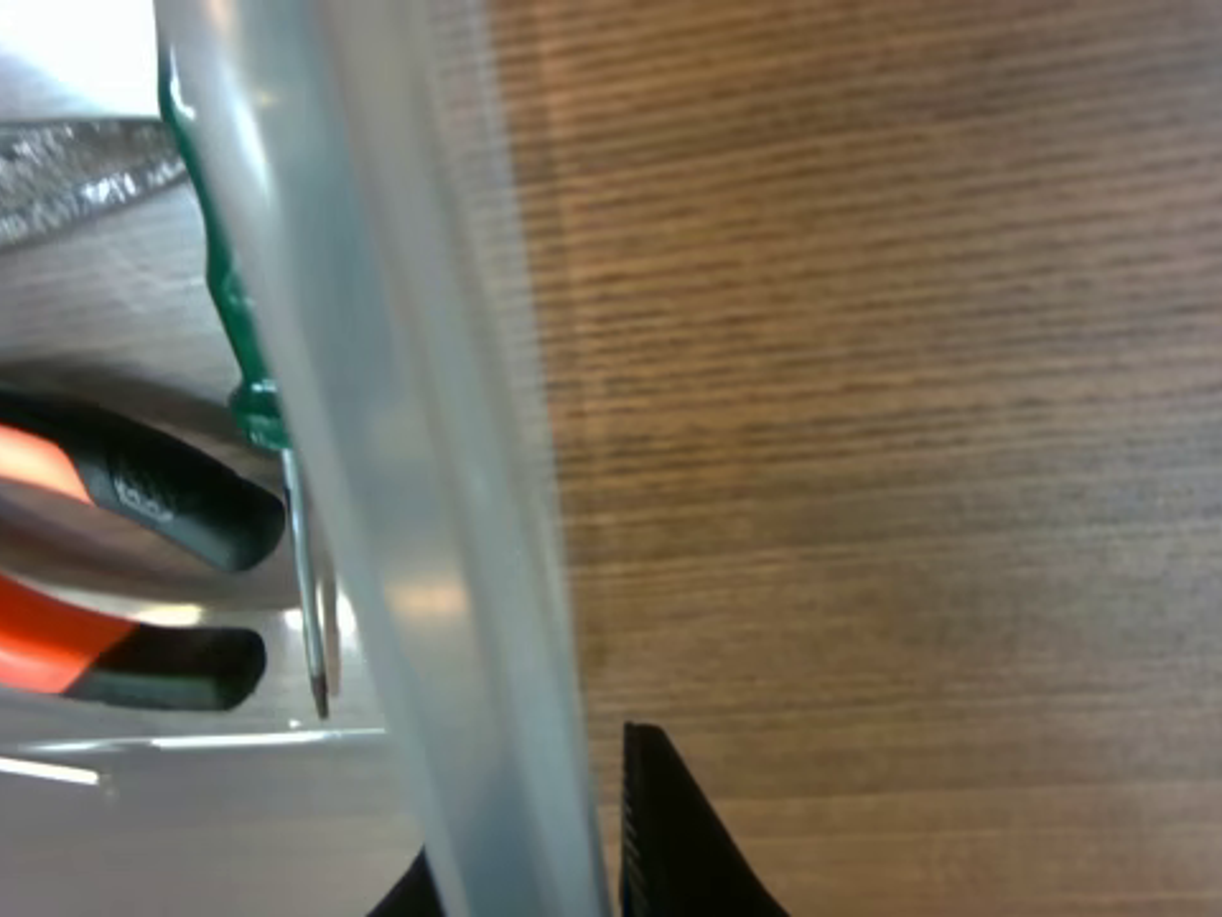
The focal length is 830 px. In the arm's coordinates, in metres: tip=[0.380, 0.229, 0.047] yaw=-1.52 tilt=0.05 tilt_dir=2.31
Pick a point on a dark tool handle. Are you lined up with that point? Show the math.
Dark tool handle: pixel (54, 444)
Where the gripper would land: (595, 503)
Gap right in the picture ≈ -0.083 m
Gap up in the picture ≈ 0.017 m
Picture right, in the arm's axes = (cos(yaw), sin(yaw)) = (cos(-1.52), sin(-1.52)) = (0.051, -0.999)
Picture up, in the arm's axes = (-sin(yaw), cos(yaw)) = (0.999, 0.051)
Move = gap right × picture right + gap up × picture up = -0.083 × (0.051, -0.999) + 0.017 × (0.999, 0.051) = (0.013, 0.084) m
Target = tip + move = (0.380, 0.229) + (0.013, 0.084) = (0.393, 0.313) m
Distance to move = √(0.013² + 0.084²) = 0.085 m
Lined up (within 0.02 m)? 0.085 ≥ 0.02, so no
